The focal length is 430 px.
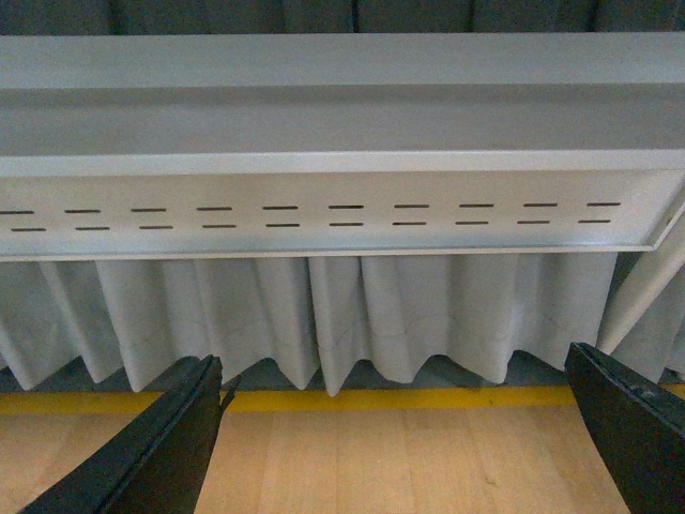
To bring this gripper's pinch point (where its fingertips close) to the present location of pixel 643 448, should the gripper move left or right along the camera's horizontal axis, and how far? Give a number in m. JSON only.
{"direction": "right", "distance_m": 0.047}

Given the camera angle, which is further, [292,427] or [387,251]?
[292,427]

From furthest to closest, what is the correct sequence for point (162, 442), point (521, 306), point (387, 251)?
point (521, 306) → point (387, 251) → point (162, 442)

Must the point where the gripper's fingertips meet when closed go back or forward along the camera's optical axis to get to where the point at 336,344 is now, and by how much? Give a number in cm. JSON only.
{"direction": "forward", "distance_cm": 61.7}

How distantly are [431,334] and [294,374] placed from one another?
25.8 centimetres

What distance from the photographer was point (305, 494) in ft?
2.199

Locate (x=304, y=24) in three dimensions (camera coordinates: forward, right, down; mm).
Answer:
(528, -48, -297)

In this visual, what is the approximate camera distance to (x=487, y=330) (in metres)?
0.720

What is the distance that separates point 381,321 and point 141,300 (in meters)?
0.404

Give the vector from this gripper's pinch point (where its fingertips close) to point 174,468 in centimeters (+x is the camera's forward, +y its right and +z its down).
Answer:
(-2.3, -3.8, 1.5)

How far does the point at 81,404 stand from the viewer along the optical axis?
2.717 feet

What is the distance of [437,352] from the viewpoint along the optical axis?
77.9cm

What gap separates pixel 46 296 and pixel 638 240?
37.17 inches

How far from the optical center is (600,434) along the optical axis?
0.287ft

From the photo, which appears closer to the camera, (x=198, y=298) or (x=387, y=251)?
(x=387, y=251)

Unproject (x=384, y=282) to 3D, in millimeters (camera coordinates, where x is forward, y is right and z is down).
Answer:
(687, 67, 32)

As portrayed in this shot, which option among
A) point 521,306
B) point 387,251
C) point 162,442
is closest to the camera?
point 162,442

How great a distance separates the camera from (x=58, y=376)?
0.848 meters

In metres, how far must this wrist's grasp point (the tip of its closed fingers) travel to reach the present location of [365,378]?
0.777

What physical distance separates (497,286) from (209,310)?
479 millimetres

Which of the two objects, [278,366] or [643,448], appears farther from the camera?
[278,366]

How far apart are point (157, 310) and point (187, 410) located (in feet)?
2.363

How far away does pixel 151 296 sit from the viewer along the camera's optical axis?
28.45 inches

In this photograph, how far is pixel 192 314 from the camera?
755 millimetres

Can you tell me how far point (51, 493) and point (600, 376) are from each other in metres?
0.099

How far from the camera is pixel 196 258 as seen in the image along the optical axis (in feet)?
2.187

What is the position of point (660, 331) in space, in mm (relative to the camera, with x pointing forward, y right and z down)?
(721, 543, 118)
